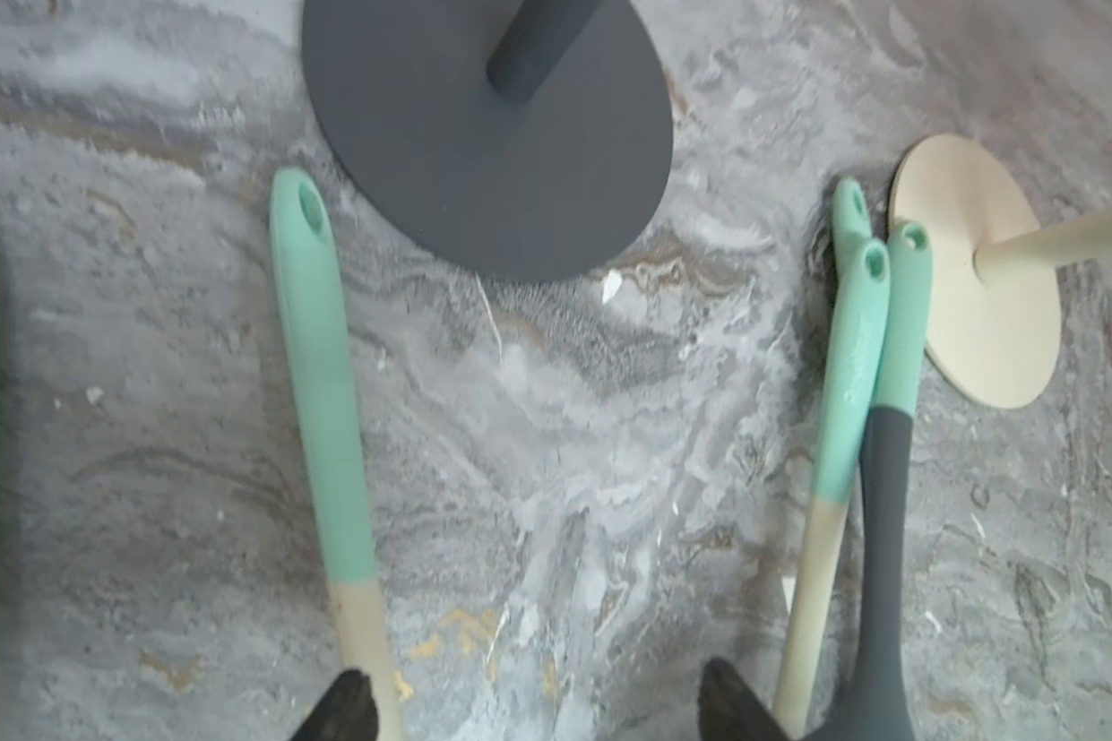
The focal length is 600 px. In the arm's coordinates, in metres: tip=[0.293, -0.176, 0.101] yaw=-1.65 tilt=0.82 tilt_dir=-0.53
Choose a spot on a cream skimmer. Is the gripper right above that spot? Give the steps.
Cream skimmer: pixel (358, 599)
Going straight down, the gripper lands at: (410, 611)
Error right in the picture ≈ -0.016 m
Error up in the picture ≈ 0.005 m
Picture right, in the arm's axes = (cos(yaw), sin(yaw)) = (cos(-1.65), sin(-1.65)) = (-0.079, -0.997)
Picture up, in the arm's axes = (-sin(yaw), cos(yaw)) = (0.997, -0.079)
Move = error right * picture right + error up * picture up = -0.016 * (-0.079, -0.997) + 0.005 * (0.997, -0.079) = (0.006, 0.016) m
Target = tip + move = (0.293, -0.176) + (0.006, 0.016) = (0.299, -0.160) m
Length of the move = sqrt(0.006^2 + 0.016^2) = 0.017 m
Lined up (within 0.02 m)? 0.017 < 0.02, so yes
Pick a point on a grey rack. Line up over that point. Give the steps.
Grey rack: pixel (486, 108)
Going straight down, the gripper lands at: (410, 611)
Error right in the picture ≈ 0.016 m
Error up in the picture ≈ 0.152 m
Picture right, in the arm's axes = (cos(yaw), sin(yaw)) = (cos(-1.65), sin(-1.65)) = (-0.079, -0.997)
Picture up, in the arm's axes = (-sin(yaw), cos(yaw)) = (0.997, -0.079)
Move = error right * picture right + error up * picture up = 0.016 * (-0.079, -0.997) + 0.152 * (0.997, -0.079) = (0.150, -0.028) m
Target = tip + move = (0.293, -0.176) + (0.150, -0.028) = (0.443, -0.204) m
Length of the move = sqrt(0.150^2 + (-0.028)^2) = 0.153 m
Lined up before moving (within 0.02 m)? 0.153 >= 0.02, so no
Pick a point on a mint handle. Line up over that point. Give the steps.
Mint handle: pixel (323, 376)
Going straight down, the gripper lands at: (410, 611)
Error right in the picture ≈ -0.031 m
Error up in the picture ≈ 0.059 m
Picture right, in the arm's axes = (cos(yaw), sin(yaw)) = (cos(-1.65), sin(-1.65)) = (-0.079, -0.997)
Picture up, in the arm's axes = (-sin(yaw), cos(yaw)) = (0.997, -0.079)
Move = error right * picture right + error up * picture up = -0.031 * (-0.079, -0.997) + 0.059 * (0.997, -0.079) = (0.061, 0.026) m
Target = tip + move = (0.293, -0.176) + (0.061, 0.026) = (0.354, -0.150) m
Length of the move = sqrt(0.061^2 + 0.026^2) = 0.066 m
Lined up before moving (within 0.02 m)? 0.066 >= 0.02, so no
